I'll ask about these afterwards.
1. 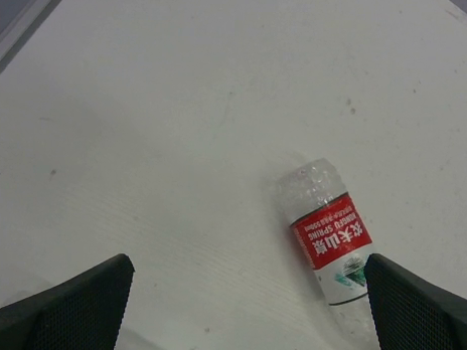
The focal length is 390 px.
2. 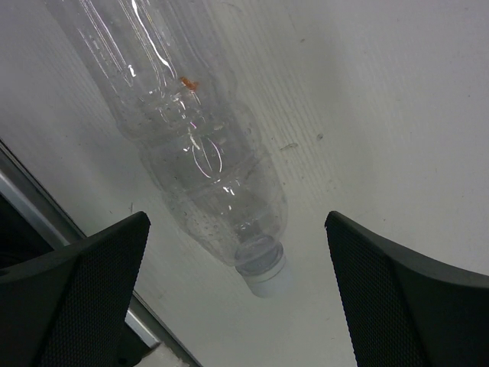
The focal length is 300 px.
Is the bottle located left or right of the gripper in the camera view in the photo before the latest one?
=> Right
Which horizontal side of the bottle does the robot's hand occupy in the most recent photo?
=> Right
